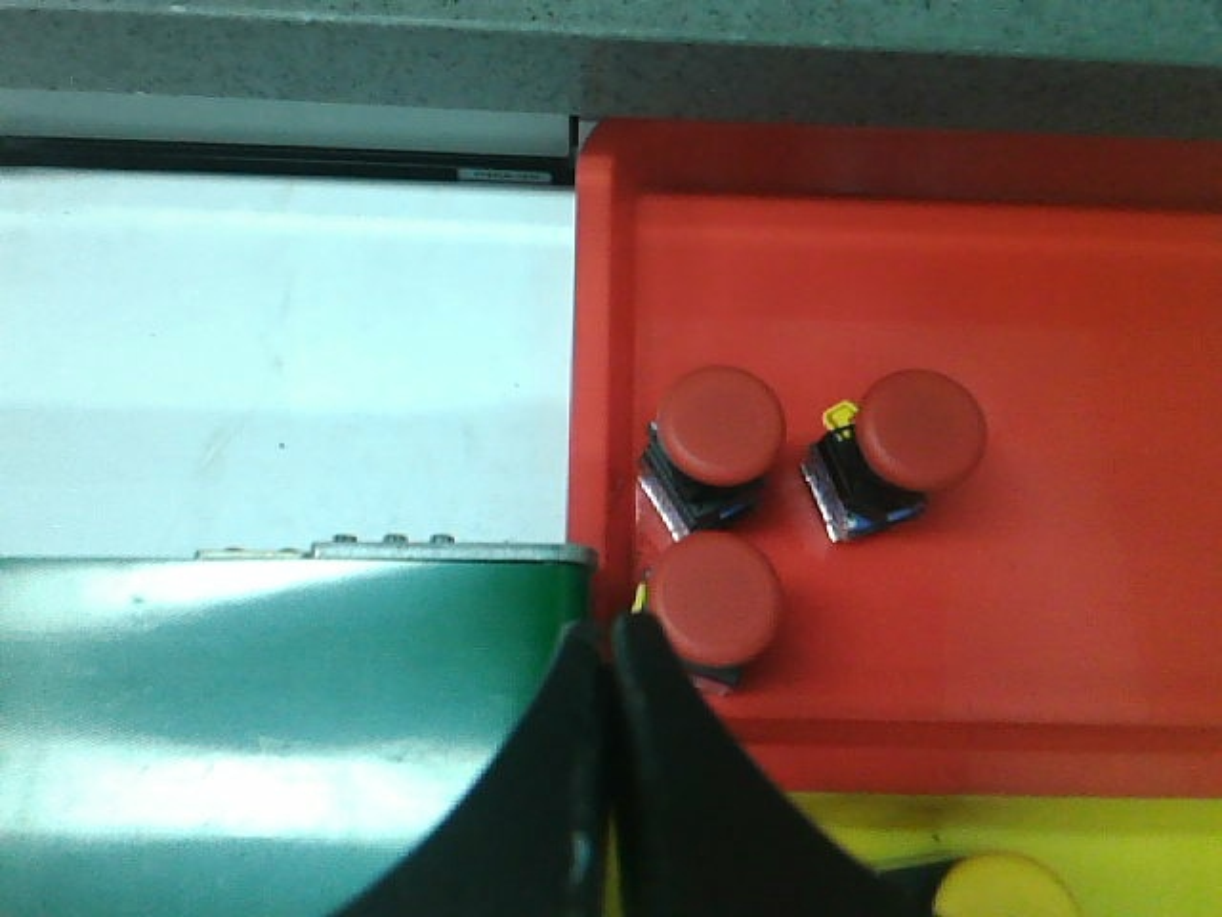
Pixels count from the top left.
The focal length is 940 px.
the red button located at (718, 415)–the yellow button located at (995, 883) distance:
14 centimeters
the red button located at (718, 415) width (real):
4 centimeters
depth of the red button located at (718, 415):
28 centimeters
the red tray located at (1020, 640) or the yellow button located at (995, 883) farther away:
The red tray
